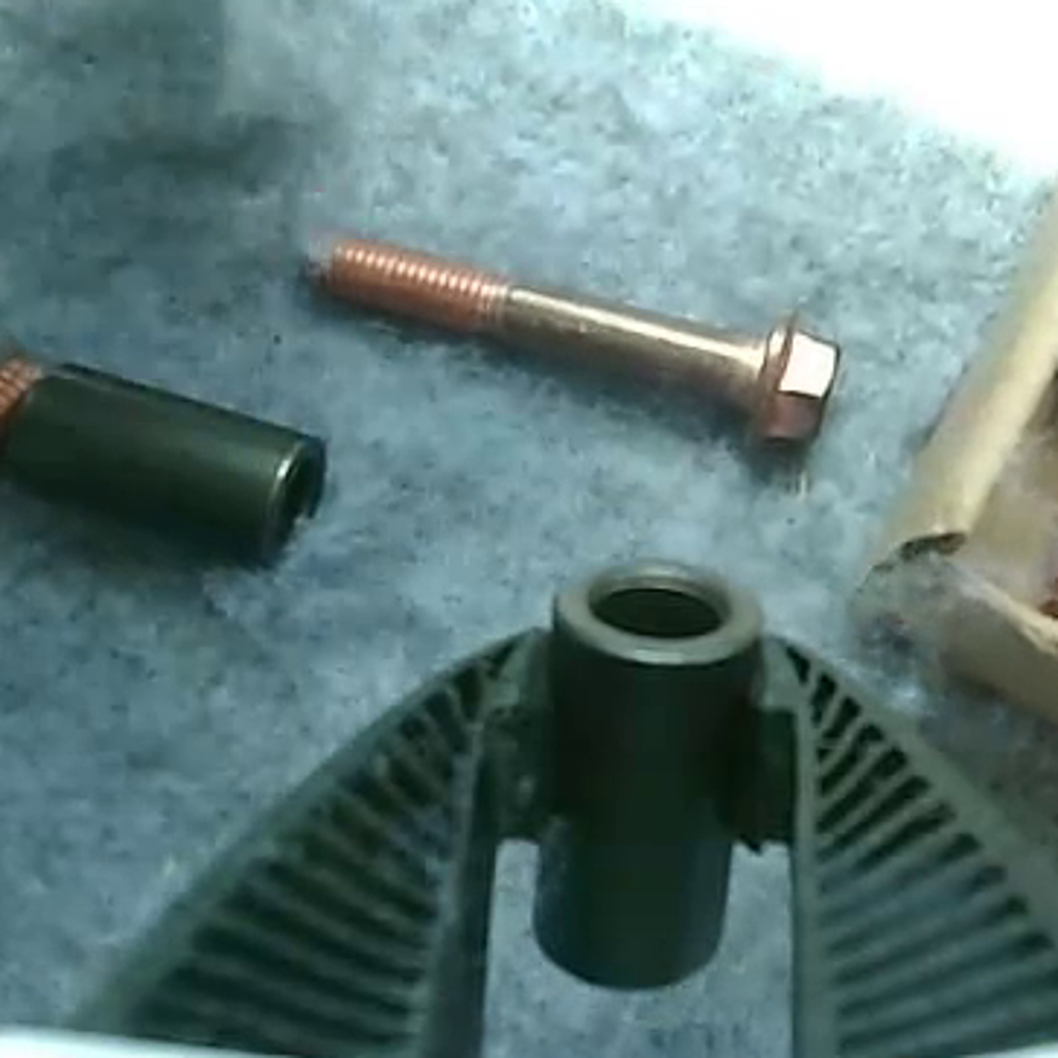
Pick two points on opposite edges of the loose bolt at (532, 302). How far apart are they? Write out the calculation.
Actual size ~ 7.0 cm
Endpoints: (341, 239), (825, 400)
Apparent size = sqrt((825 - 341)**2 + (400 - 239)**2) = 510 px
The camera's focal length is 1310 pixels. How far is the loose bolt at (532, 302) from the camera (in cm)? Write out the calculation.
Depth = focal length * actual size / apparent size = 1310 * 7.0 / 510 = 18.0 cm
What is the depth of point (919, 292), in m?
0.193
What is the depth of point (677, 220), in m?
0.192
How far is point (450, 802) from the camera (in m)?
0.100
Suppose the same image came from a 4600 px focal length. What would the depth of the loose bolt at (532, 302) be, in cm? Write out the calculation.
Depth = focal length * actual size / apparent size = 4600 * 7.0 / 510 = 63.1 cm
